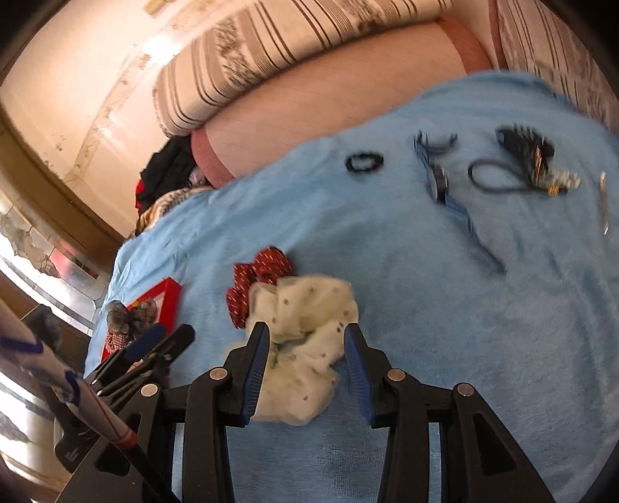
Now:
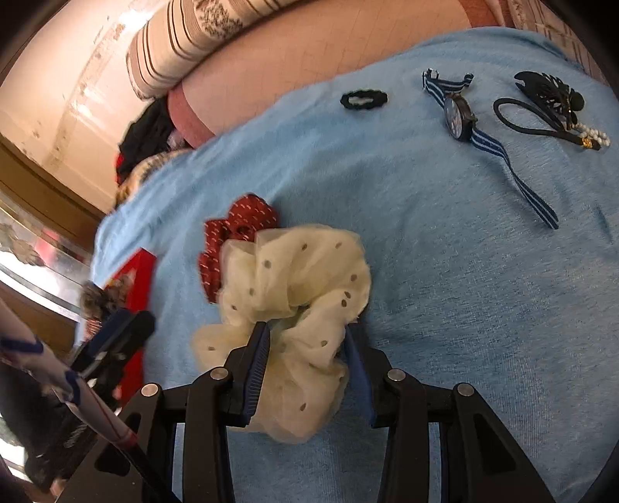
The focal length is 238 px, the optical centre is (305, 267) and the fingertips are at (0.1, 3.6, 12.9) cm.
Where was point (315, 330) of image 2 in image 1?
[317, 347]
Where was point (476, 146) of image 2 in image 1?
[448, 208]
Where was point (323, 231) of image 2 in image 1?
[326, 280]
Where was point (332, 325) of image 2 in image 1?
[330, 344]
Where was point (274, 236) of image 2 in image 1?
[291, 282]
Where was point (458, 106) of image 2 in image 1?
[435, 176]
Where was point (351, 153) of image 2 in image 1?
[351, 214]
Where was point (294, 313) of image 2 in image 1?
[303, 336]
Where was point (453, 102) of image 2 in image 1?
[432, 172]
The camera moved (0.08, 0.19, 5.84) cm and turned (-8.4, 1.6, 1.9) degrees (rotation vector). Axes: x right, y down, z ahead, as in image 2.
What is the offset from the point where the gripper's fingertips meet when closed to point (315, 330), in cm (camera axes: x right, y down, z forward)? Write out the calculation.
Same point in image 1: (317, 347)
Lens distortion: too large to triangulate
Depth ≈ 10.8 cm
Right of the camera = (x - centre x) · depth / focal length = (315 - 305) · 10.8 / 238 = 0.5 cm
Down from the camera = (y - centre y) · depth / focal length = (330 - 267) · 10.8 / 238 = 2.9 cm
Offset = (right, down, depth) - fingertips = (0.5, 2.9, 10.8) - (0.1, 3.6, 12.9) = (0.4, -0.7, -2.1) cm
If I closed now, would that point be between the fingertips? maybe
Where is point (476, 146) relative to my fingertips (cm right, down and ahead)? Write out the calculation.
Same point in image 1: (448, 208)
Lens distortion: too large to triangulate
Depth ≈ 12.8 cm
Right of the camera ≈ 13.0 cm
Down from the camera ≈ -9.2 cm
Offset = (right, down, depth) - fingertips = (13.0, -9.2, 12.8) - (0.1, 3.6, 12.9) = (12.9, -12.8, -0.1) cm
If I closed now, would that point be between the fingertips? no
